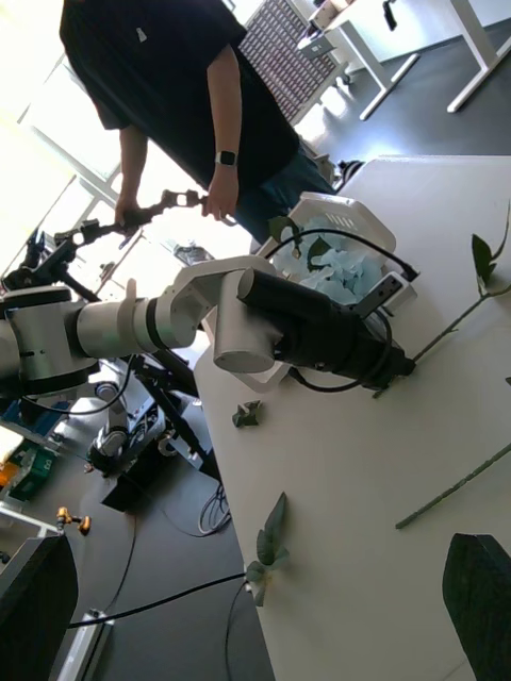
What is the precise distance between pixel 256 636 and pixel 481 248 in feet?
4.673

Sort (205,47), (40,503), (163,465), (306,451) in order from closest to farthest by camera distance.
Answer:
(306,451) < (205,47) < (163,465) < (40,503)

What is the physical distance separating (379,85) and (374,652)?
369.2 centimetres

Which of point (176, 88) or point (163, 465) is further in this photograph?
point (163, 465)

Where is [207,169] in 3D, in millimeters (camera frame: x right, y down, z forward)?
(-126, -503, 1216)

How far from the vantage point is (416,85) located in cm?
283.6

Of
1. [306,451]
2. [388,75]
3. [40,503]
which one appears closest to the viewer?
[306,451]

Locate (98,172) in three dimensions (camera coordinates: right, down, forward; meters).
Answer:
(-1.507, -1.683, 4.132)

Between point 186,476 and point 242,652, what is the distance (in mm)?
999

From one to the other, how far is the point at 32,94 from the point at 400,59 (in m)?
3.187

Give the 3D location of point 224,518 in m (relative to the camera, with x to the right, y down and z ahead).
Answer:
(-0.116, 0.787, 1.856)

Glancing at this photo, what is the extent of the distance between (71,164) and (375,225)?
414.8 cm

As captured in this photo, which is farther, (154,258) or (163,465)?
(154,258)

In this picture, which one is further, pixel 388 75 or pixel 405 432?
pixel 388 75

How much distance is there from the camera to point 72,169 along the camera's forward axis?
13.303ft

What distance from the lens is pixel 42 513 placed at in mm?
3708

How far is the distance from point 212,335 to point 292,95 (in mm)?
3887

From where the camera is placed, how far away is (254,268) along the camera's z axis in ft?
1.463

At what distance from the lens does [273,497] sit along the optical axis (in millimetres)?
630

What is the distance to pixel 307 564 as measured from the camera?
51.9 cm

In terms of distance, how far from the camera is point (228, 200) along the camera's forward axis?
111.5 cm

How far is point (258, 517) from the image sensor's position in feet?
2.068

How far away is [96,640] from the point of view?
77.44 inches
